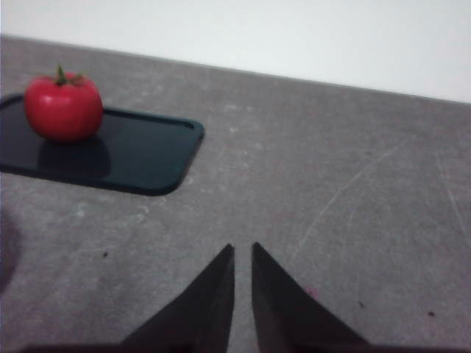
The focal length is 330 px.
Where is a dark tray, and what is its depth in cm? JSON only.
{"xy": [140, 154], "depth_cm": 37.0}
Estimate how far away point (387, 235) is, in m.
0.32
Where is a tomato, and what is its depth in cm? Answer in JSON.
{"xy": [62, 103], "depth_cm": 33.4}
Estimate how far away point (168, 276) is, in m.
0.25
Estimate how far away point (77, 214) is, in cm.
28.8
